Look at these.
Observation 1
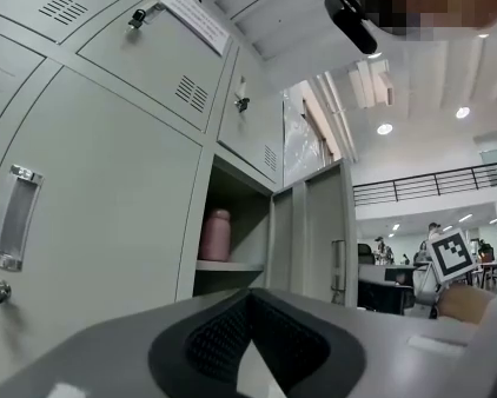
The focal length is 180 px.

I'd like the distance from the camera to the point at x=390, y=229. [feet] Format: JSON {"result_ft": 16.4}
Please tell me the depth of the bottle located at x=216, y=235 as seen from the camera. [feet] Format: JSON {"result_ft": 1.4}
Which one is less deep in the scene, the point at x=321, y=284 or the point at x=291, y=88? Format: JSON {"result": "point at x=321, y=284"}
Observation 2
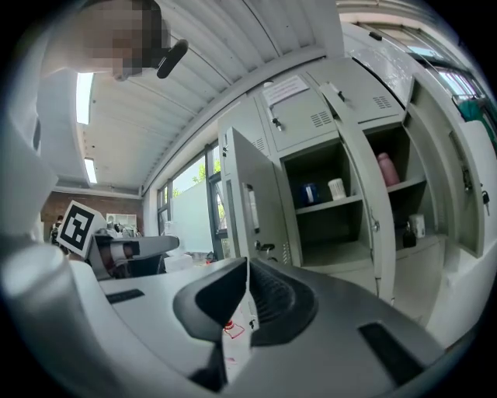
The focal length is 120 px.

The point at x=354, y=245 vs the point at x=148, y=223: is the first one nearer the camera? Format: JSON {"result": true}
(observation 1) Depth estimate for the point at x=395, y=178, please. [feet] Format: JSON {"result_ft": 16.1}
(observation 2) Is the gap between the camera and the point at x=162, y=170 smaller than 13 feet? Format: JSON {"result": true}
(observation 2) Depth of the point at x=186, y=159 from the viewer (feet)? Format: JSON {"result_ft": 7.2}
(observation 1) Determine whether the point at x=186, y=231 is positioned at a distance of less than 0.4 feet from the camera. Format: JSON {"result": false}
